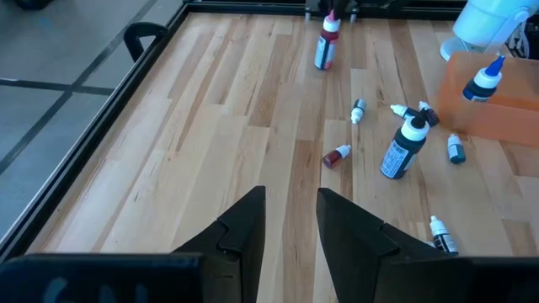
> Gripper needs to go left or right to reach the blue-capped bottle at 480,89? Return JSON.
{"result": "right"}
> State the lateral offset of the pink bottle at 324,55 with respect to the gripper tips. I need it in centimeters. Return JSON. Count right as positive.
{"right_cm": 8.4}
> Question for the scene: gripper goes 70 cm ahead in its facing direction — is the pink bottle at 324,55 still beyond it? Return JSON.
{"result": false}
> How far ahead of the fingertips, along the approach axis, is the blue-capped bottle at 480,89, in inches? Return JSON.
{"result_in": 10.9}
